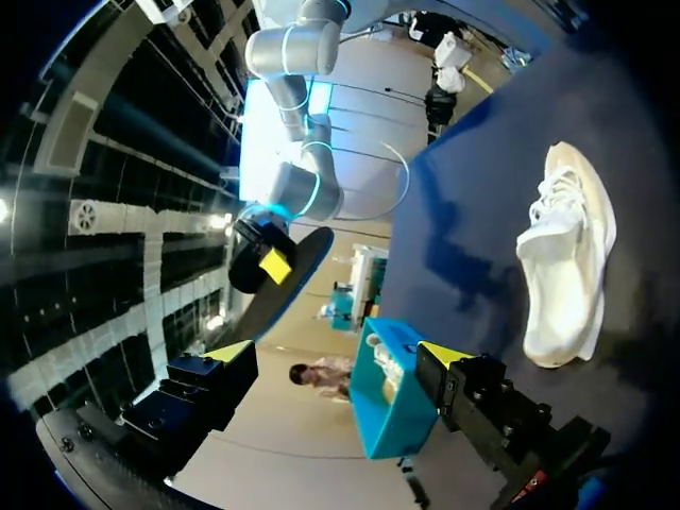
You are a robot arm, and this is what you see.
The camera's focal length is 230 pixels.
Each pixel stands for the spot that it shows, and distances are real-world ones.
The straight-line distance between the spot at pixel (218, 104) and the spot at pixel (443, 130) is 5.60m.
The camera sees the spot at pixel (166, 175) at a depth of 3.57m.
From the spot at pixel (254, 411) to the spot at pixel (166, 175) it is 4.77m.
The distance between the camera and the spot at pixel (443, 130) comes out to 1.88m.
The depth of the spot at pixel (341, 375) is 1.81m.
